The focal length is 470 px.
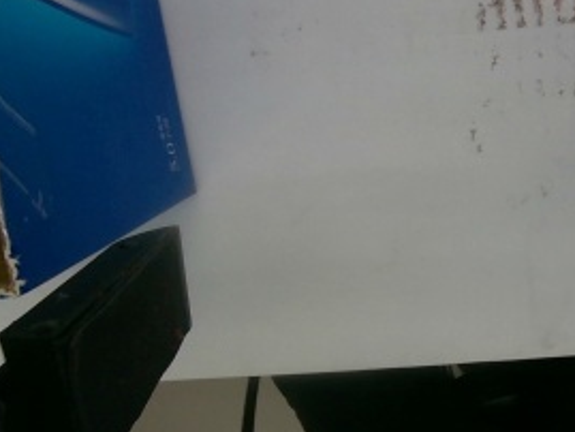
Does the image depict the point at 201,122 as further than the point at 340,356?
No

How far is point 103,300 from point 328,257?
248 millimetres

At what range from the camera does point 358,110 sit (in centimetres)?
28.5

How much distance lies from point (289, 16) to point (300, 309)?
191mm

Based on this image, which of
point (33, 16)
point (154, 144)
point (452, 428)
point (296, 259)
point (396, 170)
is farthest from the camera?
point (452, 428)

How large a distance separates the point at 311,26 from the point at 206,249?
0.522ft

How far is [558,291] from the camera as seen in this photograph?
29.7cm

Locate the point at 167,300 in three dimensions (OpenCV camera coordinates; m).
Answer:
(-0.022, 0.016, 0.092)

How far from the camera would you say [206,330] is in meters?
0.341

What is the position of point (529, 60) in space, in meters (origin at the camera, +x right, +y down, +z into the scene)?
(0.145, -0.093, 0.263)

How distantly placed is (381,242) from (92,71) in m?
0.192

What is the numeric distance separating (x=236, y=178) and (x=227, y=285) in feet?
0.249

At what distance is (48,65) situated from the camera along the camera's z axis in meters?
0.179

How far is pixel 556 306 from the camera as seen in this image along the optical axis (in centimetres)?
30.0

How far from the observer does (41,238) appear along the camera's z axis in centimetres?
16.6

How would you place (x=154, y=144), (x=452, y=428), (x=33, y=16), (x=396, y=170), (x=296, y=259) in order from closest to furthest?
(x=33, y=16) → (x=154, y=144) → (x=396, y=170) → (x=296, y=259) → (x=452, y=428)

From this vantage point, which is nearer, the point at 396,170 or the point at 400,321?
the point at 396,170

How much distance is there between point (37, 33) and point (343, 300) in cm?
22.9

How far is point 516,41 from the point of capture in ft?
0.858

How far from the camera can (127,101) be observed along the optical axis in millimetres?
232

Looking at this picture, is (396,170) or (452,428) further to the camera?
(452,428)

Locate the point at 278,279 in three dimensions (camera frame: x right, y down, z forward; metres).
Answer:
(-0.005, 0.043, 0.323)

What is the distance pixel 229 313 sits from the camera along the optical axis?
33.5cm
